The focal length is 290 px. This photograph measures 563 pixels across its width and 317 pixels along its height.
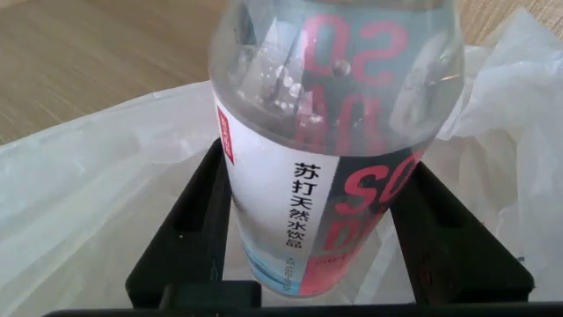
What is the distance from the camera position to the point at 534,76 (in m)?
0.180

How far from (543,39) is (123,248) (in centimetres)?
28.0

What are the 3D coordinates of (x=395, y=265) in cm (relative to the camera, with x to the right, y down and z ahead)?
(7.3, 7.0, 18.1)

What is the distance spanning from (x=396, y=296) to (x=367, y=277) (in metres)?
0.019

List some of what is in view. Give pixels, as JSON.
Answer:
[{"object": "clear soda-water bottle", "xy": [334, 132]}]

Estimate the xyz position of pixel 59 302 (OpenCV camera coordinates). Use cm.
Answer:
(-12.3, 8.2, 15.8)

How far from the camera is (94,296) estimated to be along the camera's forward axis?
0.160m

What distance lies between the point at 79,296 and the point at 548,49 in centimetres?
30.6

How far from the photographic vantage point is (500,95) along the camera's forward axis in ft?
0.641

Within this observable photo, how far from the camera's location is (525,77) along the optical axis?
183 mm

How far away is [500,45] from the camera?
0.181m

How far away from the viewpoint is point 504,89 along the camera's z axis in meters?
0.193

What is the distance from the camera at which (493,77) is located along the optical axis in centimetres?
19.3

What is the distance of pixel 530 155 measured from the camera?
7.29 inches

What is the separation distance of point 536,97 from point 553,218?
0.258ft
